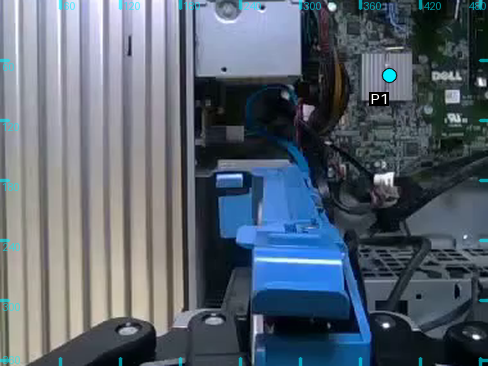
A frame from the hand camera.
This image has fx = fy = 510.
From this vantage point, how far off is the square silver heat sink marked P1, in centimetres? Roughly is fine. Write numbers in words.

forty-three centimetres

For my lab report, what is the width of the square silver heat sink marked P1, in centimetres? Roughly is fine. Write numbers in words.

four centimetres

